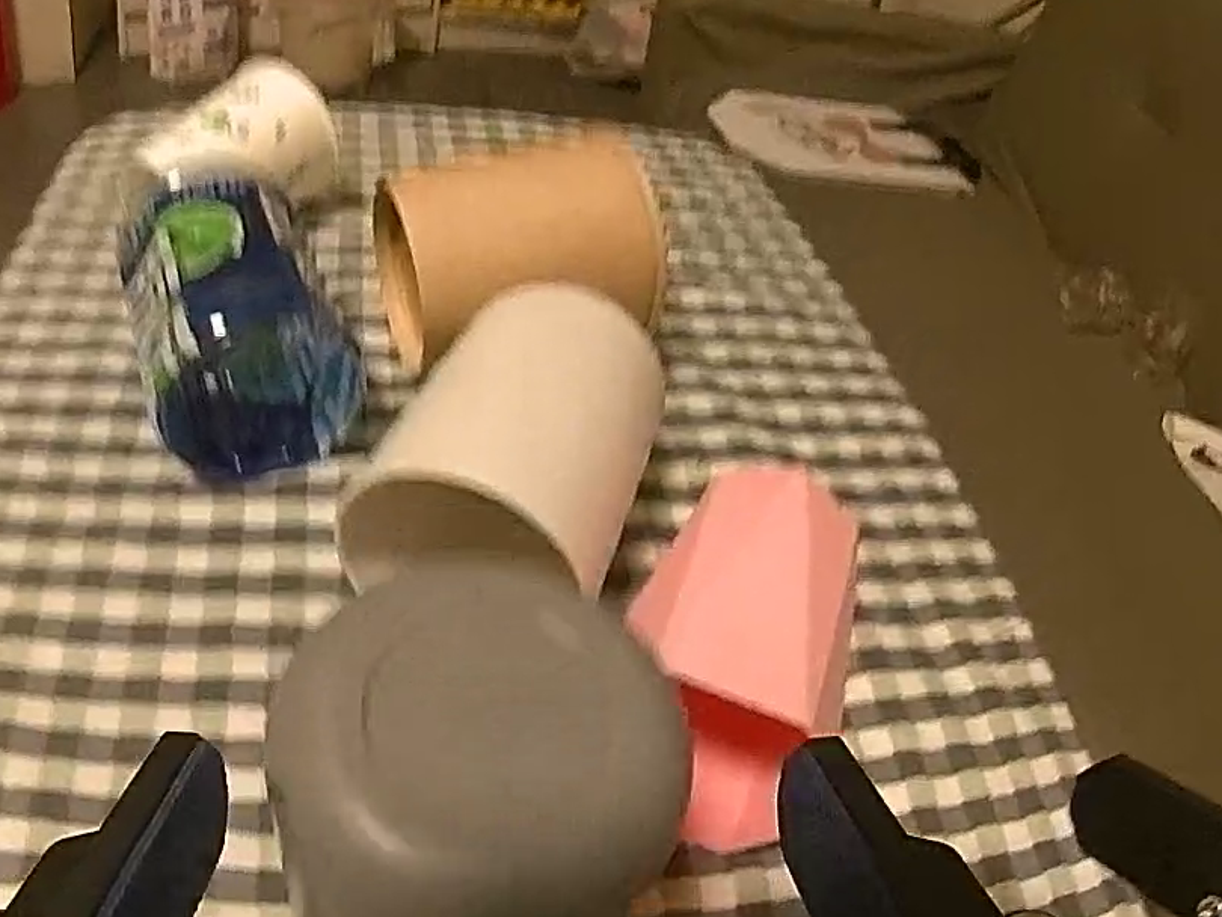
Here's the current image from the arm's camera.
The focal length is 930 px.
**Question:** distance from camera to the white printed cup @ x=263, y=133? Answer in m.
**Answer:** It's roughly 0.360m from the lens.

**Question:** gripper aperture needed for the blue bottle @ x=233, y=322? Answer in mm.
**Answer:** Around 59mm across.

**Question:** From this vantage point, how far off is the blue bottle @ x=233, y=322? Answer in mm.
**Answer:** 255mm from the camera.

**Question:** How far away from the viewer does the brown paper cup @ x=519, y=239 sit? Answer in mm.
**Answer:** Looks like 299mm.

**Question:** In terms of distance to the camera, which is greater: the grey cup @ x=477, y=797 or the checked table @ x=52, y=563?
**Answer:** The checked table is farther.

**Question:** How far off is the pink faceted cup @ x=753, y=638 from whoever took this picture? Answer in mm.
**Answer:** Roughly 204mm from the viewpoint.

